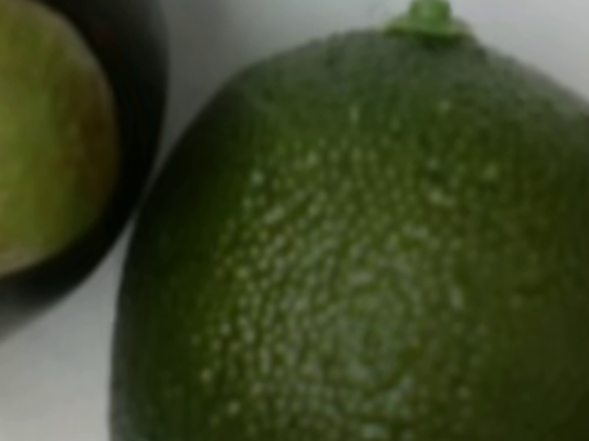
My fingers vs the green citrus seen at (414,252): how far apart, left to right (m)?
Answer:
0.011 m right
